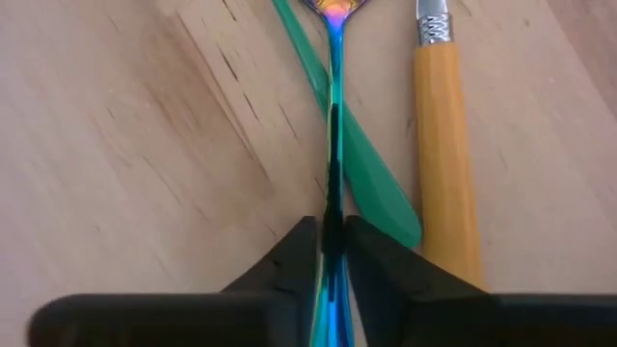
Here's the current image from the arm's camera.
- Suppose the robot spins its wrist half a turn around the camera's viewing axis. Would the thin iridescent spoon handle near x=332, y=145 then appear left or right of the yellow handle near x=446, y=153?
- right
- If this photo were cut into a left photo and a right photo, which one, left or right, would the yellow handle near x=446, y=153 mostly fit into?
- right
